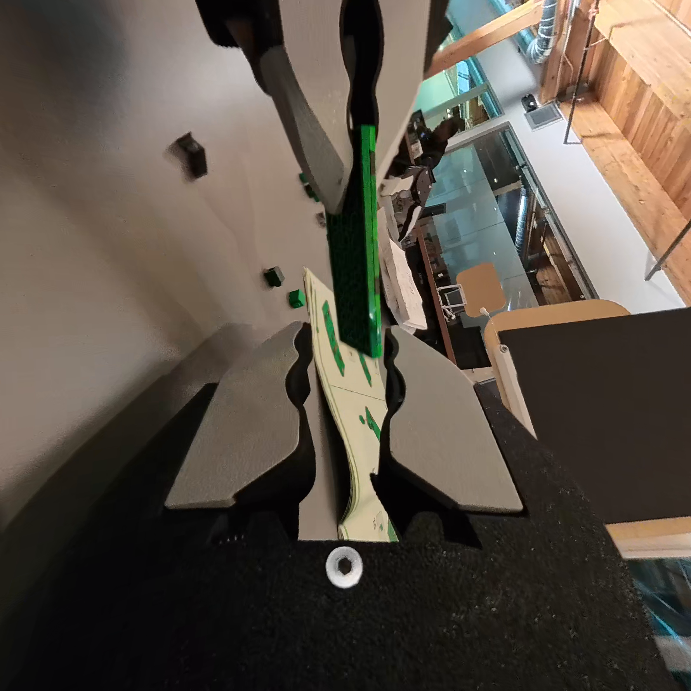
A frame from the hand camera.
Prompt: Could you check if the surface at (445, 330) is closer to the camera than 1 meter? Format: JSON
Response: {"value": false}

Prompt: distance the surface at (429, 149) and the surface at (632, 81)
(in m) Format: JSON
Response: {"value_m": 2.89}

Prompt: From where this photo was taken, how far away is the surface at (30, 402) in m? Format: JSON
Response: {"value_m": 0.08}

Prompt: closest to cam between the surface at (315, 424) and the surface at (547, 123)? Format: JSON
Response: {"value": "surface at (315, 424)"}

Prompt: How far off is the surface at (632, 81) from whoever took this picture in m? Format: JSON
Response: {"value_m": 3.73}

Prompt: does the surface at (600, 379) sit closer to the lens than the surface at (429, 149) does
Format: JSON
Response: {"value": true}

